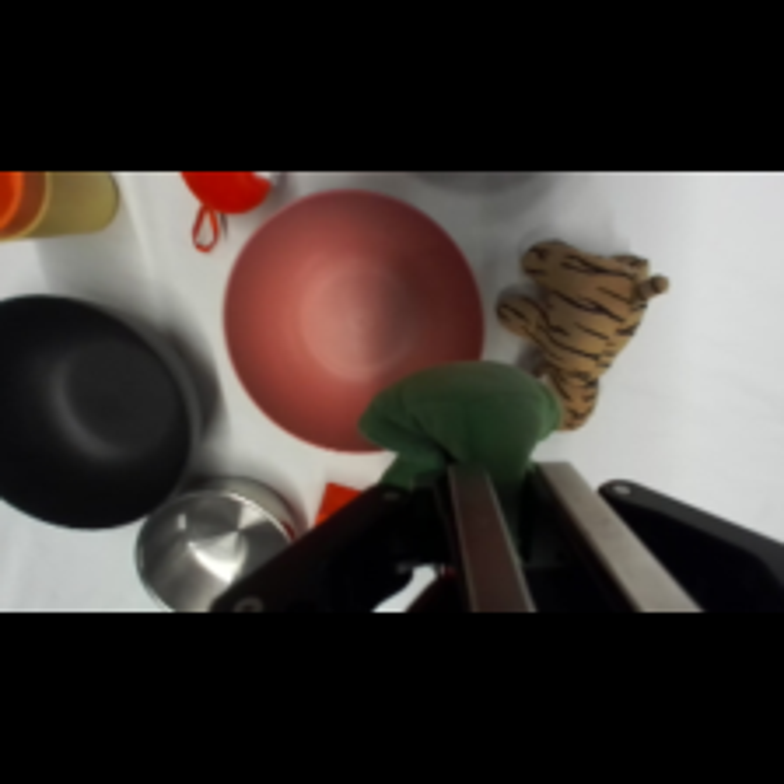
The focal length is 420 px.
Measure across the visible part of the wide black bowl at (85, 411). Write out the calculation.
Physical span ≈ 16.7 cm
Opposite edges: (97, 526), (98, 309)
Apparent span = √((98 - 97)² + (526 - 309)²) = 217 px
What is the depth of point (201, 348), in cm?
34.8
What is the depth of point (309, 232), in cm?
29.2
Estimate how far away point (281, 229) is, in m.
0.28
